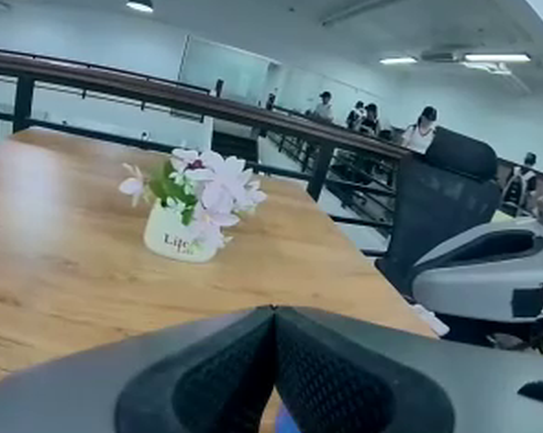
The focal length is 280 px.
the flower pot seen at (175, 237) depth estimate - 423 mm.
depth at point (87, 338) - 263 mm.
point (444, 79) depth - 4954 mm.
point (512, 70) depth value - 3497 mm.
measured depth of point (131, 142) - 972 mm.
